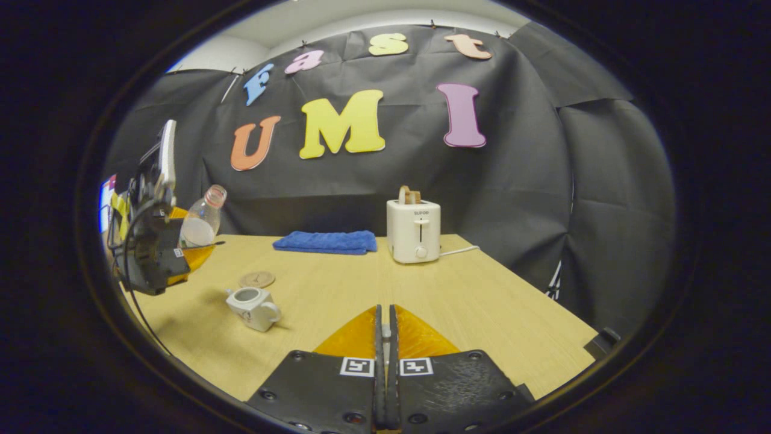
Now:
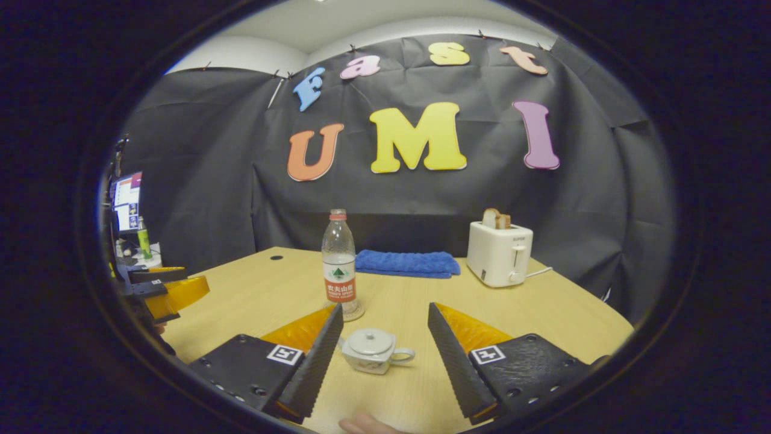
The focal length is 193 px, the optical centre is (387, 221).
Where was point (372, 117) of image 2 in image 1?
[304, 107]
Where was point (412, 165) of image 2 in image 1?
[335, 149]
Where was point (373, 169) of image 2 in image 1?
[301, 155]
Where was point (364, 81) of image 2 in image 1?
[303, 74]
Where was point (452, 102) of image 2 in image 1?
[377, 89]
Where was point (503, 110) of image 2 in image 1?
[428, 93]
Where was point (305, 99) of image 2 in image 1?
[252, 94]
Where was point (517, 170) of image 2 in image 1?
[436, 149]
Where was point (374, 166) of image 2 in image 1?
[302, 152]
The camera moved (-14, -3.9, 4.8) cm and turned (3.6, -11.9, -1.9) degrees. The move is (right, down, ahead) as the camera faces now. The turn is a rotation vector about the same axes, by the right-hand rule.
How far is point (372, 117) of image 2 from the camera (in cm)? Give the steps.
Match in image 1: (304, 107)
Lens distortion: too large to triangulate
Depth by eye ≈ 71.4 cm
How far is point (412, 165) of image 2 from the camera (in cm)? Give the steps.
Match in image 1: (335, 149)
Lens distortion: too large to triangulate
Depth by eye ≈ 68.1 cm
